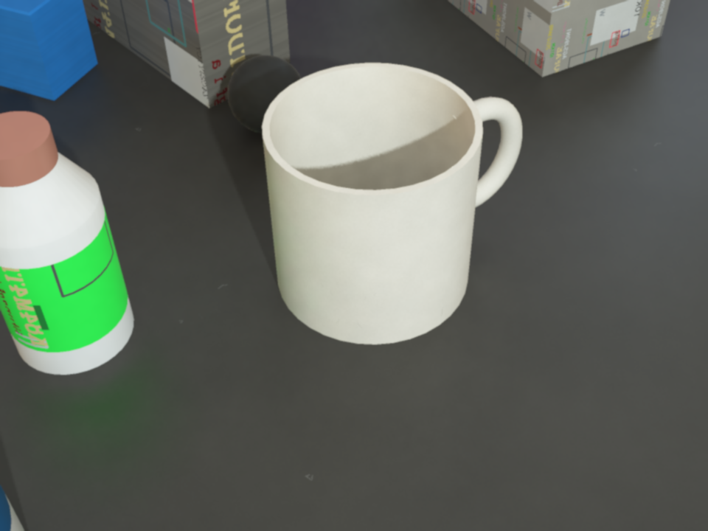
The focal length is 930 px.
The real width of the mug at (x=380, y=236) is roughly 9.5 centimeters.
